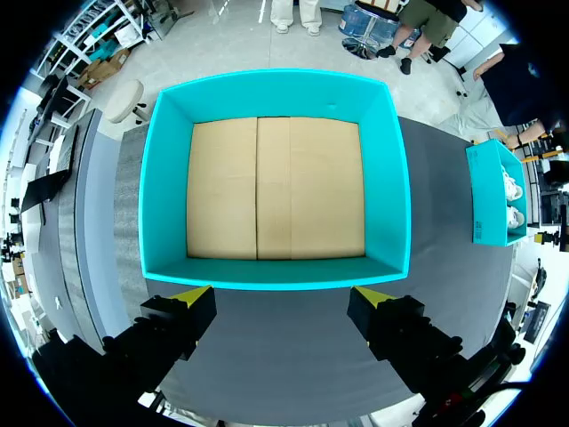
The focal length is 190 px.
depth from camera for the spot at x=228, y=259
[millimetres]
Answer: 345 millimetres
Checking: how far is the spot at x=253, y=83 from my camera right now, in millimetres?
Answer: 237 millimetres
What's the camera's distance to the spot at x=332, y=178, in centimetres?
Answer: 34.8 centimetres
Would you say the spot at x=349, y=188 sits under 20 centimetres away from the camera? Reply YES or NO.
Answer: NO
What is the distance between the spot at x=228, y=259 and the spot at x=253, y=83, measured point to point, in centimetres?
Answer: 31.5 centimetres
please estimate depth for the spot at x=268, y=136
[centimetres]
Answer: 34.6 centimetres
